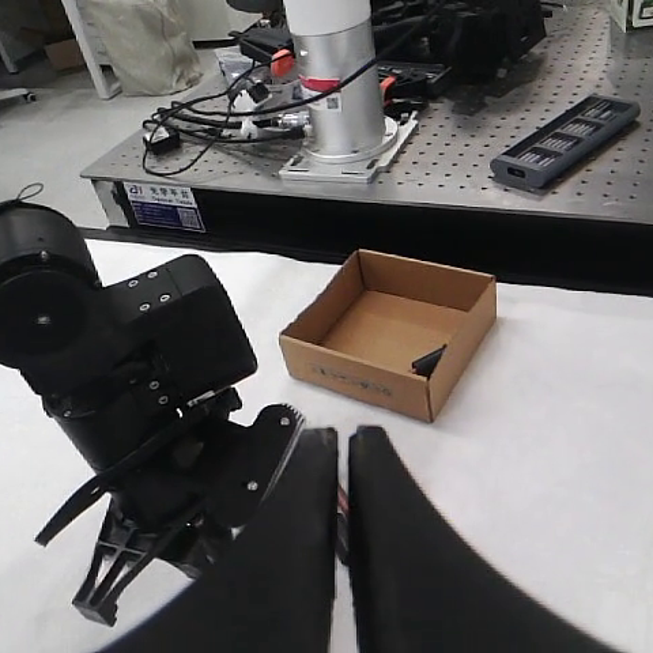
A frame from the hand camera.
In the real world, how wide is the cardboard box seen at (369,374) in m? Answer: 0.158
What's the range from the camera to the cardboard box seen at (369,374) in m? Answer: 0.550
